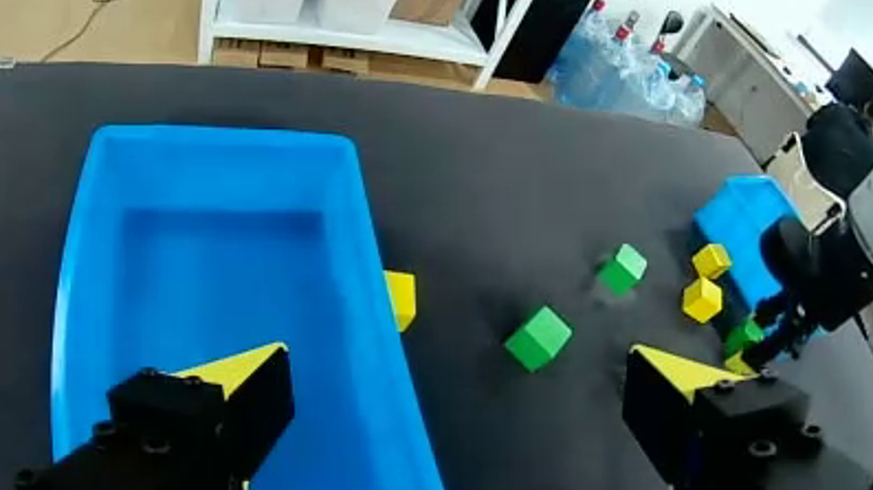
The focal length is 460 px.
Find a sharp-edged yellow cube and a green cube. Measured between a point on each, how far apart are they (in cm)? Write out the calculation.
Sharp-edged yellow cube: at (403, 293), depth ≈ 29.1 cm
Green cube: at (539, 339), depth ≈ 30.0 cm
Offset in the image plane ≈ 9.7 cm
Depth offset = 30.0 − 29.1 = 0.9 cm
Straight-line distance = √(offset in the image plane² + depth offset²) = √(9.7² + 0.9²) = 9.7 cm
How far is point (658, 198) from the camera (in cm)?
54.1
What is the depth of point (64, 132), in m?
0.272
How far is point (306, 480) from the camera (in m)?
0.207
